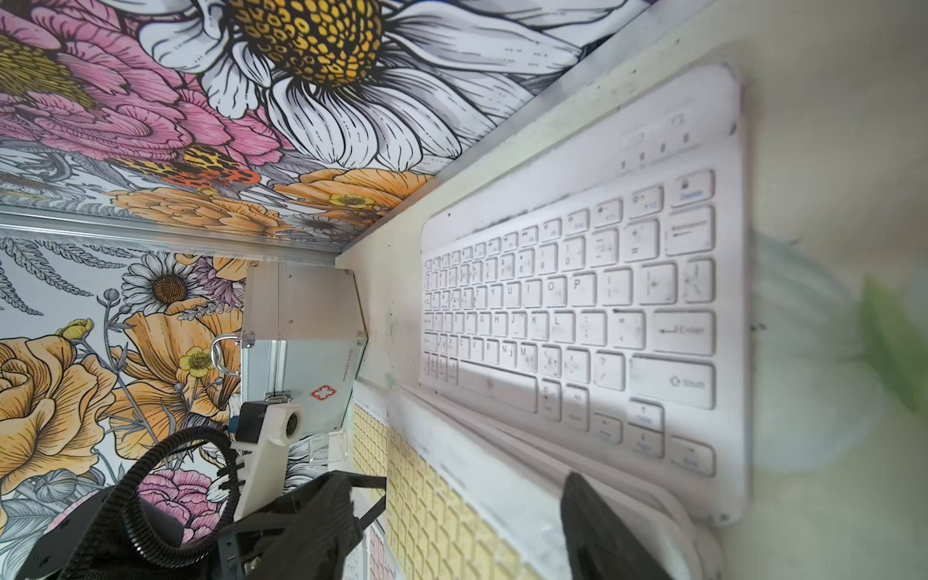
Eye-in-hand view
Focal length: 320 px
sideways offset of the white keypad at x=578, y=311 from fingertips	6.2 centimetres right
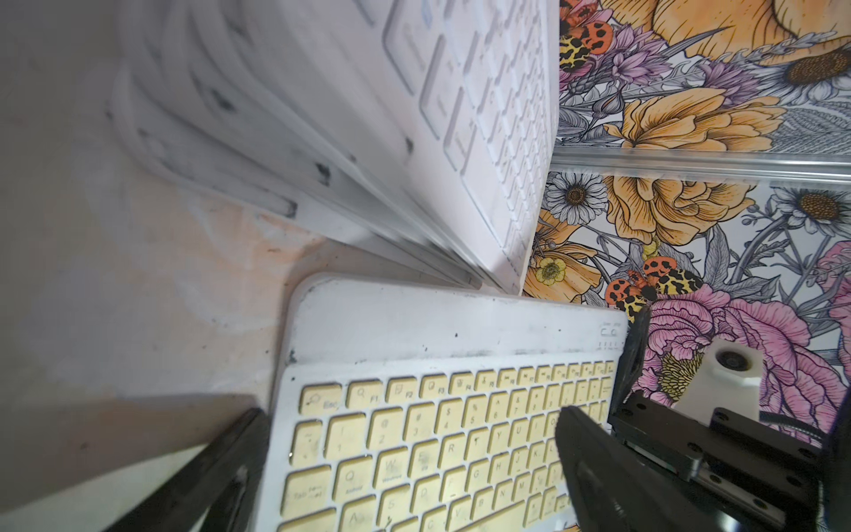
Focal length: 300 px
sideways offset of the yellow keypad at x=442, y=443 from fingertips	1.3 centimetres right
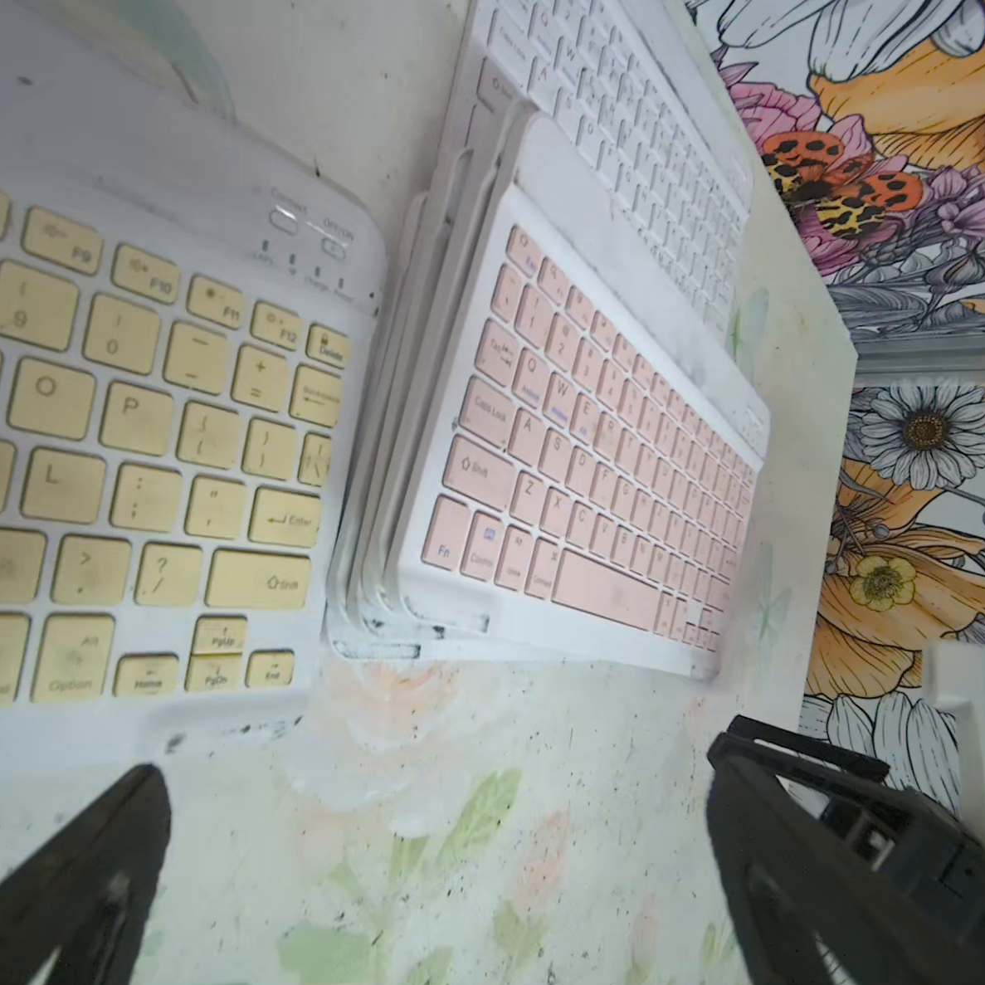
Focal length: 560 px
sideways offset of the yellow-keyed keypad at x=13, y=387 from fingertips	9.0 centimetres left
